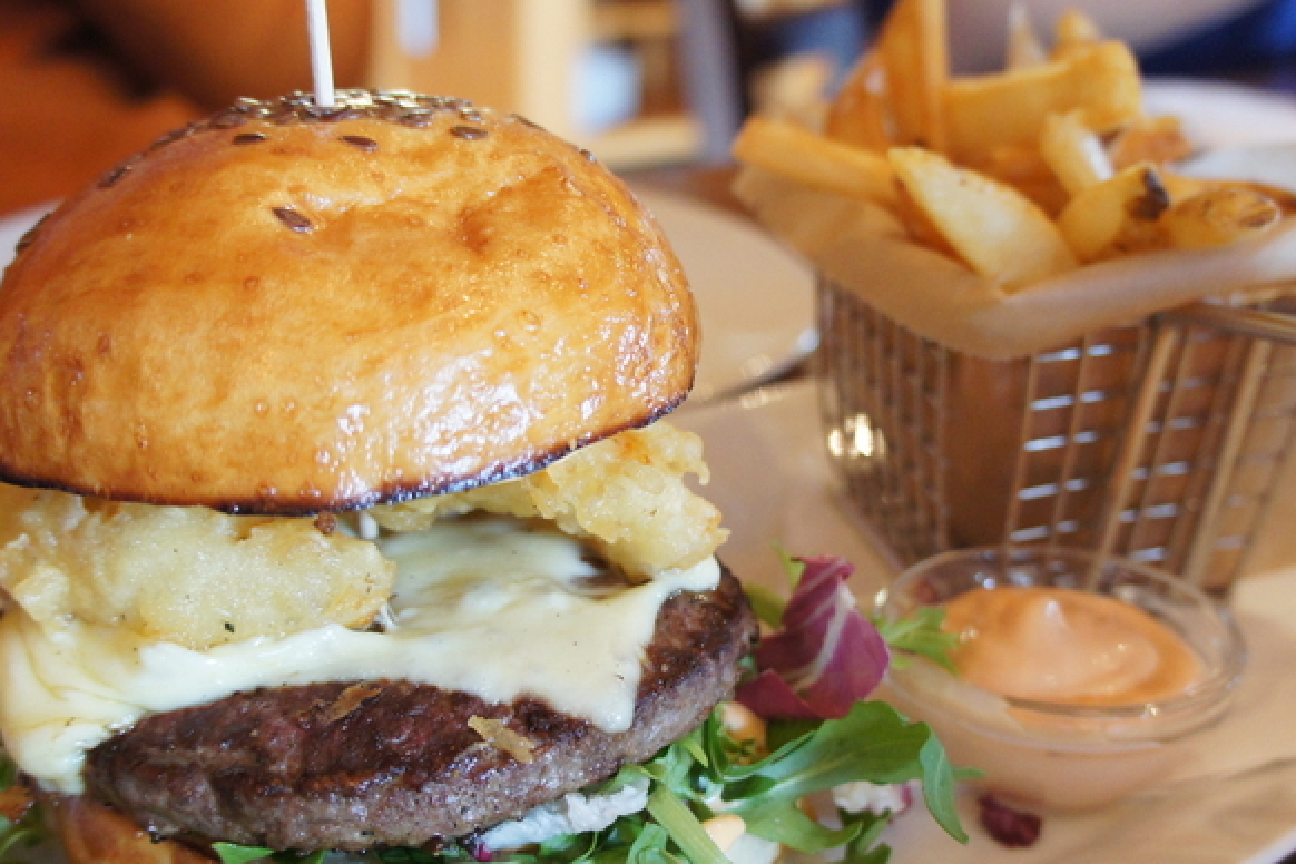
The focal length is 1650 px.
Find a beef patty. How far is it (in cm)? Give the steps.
Position in the image: (406, 747)
Edges: (92, 793), (733, 686)
Apparent size = sqrt((733 - 92)^2 + (793 - 686)^2) = 650 px
Physical size: about 9.5 cm
Depth = focal length * physical size / apparent size = 1650 * 9.5 / 650 = 24.1 cm
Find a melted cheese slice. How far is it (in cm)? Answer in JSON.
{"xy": [433, 637], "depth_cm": 25.1}
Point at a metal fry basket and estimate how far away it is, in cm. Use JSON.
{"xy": [1147, 419], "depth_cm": 33.2}
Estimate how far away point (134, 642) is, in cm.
24.6
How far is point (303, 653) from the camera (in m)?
0.248
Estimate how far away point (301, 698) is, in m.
0.246
